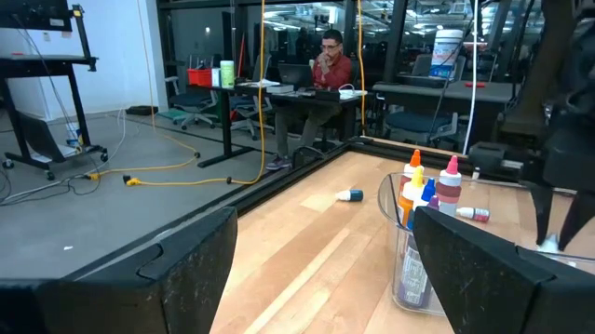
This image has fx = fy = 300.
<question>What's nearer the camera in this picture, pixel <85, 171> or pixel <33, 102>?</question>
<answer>Pixel <85, 171>.</answer>
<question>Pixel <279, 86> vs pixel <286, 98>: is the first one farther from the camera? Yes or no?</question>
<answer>Yes.</answer>
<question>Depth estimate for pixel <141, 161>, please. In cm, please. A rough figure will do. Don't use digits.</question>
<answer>Three hundred six centimetres.</answer>
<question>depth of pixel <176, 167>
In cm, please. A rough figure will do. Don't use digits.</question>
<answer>Two hundred ninety-seven centimetres.</answer>
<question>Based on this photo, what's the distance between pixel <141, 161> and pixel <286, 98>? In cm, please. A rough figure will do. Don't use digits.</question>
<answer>One hundred eighty centimetres.</answer>
